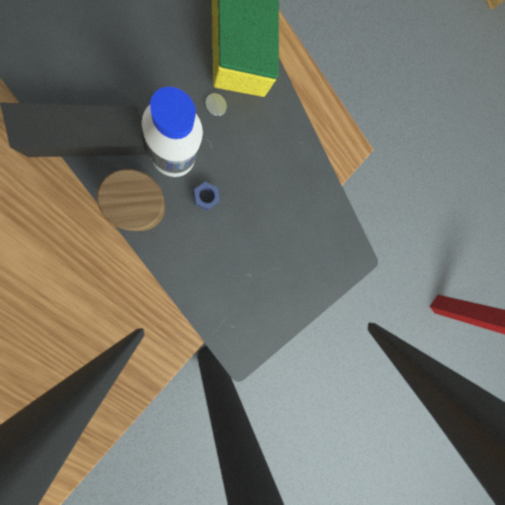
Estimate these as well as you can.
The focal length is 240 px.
I need to point straight at the sponge @ (245, 45). How much left/right, how much up/down? Give it in centimetres.
Answer: Slide 0.6 centimeters left and 19.8 centimeters up.
What side-to-side motion aligns the claw with the bottle? Give it in centimetres.
Answer: Estimate: 5.6 centimeters left.
Is the nut or the cylinder nearer my end effector?
Answer: Go with the cylinder.
Does the coin sit on the left-hand side of the gripper in this picture? Reply YES or NO.
Answer: YES.
Do we move right or left to line up with the spot at (37, 9)?
Answer: Looks like left.
Before grasping the spot at (224, 93), what lateral and vertical alignment move is needed? Give it in centimetres.
Answer: Move 3.1 centimeters left and 16.6 centimeters up.
In this picture, how far from the camera is the bottle? Give it in centimetres.
Answer: Roughly 16.8 centimeters from the viewpoint.
